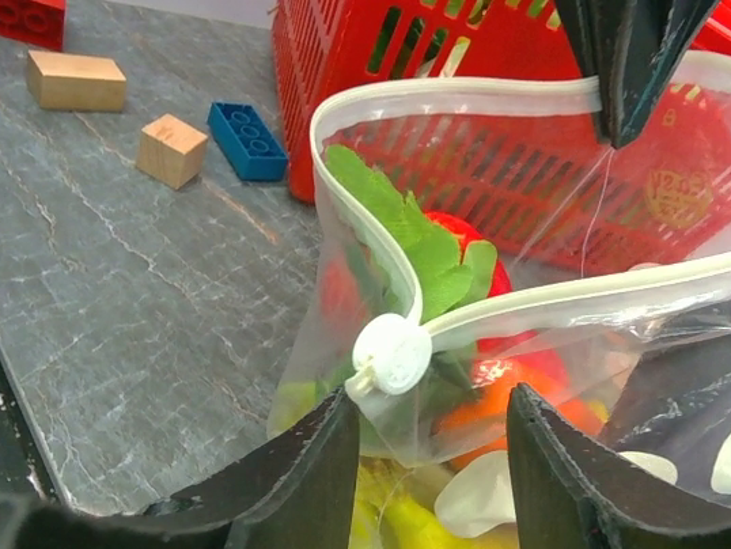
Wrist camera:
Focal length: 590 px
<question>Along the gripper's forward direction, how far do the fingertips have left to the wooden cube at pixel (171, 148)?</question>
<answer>0.229m</answer>
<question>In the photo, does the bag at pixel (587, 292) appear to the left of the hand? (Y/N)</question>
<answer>N</answer>
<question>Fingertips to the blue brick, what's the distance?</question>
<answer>0.334m</answer>
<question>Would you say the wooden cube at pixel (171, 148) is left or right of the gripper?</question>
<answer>Left</answer>
